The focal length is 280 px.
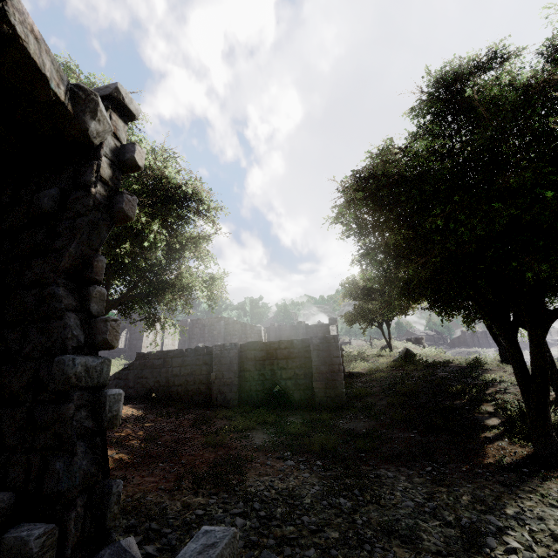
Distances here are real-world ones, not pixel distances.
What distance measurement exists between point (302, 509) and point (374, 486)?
1795mm

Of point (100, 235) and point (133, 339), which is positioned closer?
point (100, 235)

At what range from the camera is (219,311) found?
7819 cm

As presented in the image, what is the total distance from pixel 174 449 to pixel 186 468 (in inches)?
57.0

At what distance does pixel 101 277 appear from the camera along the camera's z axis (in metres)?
3.61

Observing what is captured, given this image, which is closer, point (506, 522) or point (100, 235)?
point (100, 235)

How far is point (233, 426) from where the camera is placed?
388 inches

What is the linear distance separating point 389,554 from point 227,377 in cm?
1047

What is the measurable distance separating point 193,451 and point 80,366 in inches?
251

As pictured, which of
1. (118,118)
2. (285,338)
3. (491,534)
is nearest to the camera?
(118,118)

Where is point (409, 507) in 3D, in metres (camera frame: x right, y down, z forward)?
(2.41, 4.23, 5.16)

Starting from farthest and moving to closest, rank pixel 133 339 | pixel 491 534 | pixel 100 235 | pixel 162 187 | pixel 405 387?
pixel 133 339 → pixel 405 387 → pixel 162 187 → pixel 491 534 → pixel 100 235

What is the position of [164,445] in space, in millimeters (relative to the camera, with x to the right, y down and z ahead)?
(-3345, 4846, 8141)

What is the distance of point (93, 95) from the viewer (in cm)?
341

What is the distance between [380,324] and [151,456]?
26.2 meters

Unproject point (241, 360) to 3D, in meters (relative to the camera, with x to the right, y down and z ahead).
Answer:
(-1.86, 4.10, 14.04)

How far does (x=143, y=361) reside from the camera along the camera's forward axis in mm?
15203

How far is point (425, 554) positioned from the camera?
3.99m

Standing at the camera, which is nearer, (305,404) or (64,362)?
(64,362)

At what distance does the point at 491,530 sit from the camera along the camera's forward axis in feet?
14.7

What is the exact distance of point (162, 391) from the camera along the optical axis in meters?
14.5

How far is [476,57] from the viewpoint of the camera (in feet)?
24.1

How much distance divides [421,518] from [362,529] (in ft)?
3.80
